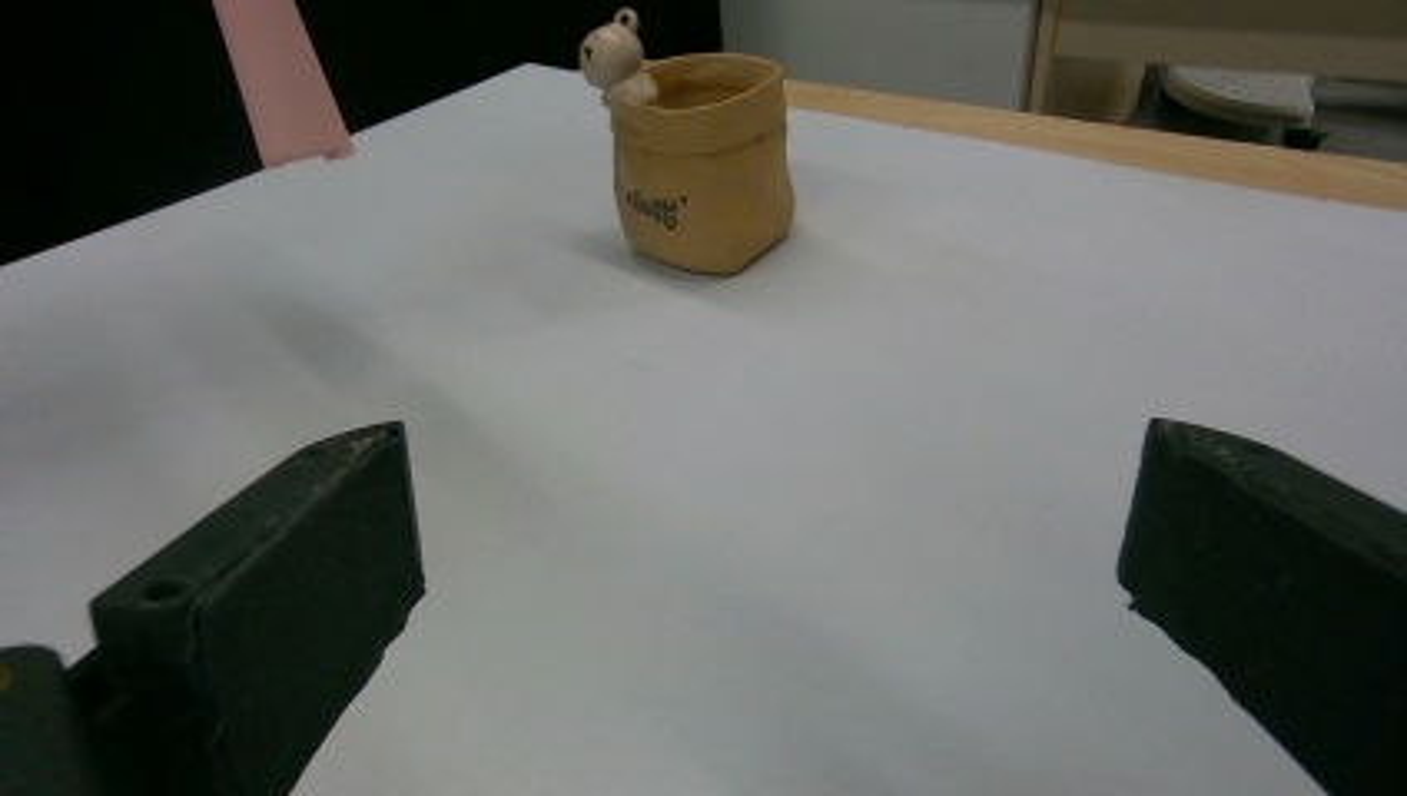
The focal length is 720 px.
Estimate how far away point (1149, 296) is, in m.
0.27
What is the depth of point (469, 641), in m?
0.20
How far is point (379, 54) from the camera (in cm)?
100.4
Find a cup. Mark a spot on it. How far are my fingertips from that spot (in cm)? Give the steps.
Where the fingertips would meet: at (758, 453), depth ≈ 11.2 cm
Cup: at (701, 160), depth ≈ 29.3 cm
Ahead = object depth - fingertip depth = 29.3 - 11.2 = 18.1 cm
Right of the fingertips ≈ -0.8 cm
Down from the fingertips ≈ -10.6 cm
Straight-line distance = sqrt(ahead^2 + right^2 + down^2) = sqrt(18.1^2 + (-0.8)^2 + (-10.6)^2) = 21.0 cm
